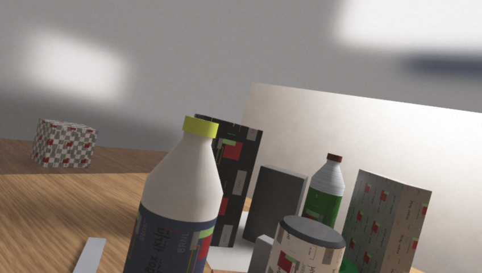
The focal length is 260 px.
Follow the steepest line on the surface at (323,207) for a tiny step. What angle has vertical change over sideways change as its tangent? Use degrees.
90°
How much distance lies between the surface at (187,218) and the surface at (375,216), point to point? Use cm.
35.2 centimeters
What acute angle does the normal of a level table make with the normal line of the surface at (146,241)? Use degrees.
90°
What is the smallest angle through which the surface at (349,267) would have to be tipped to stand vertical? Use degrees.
89°
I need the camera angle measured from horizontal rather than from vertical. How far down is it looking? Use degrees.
2°
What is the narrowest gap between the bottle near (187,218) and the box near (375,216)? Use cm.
28.7 centimeters
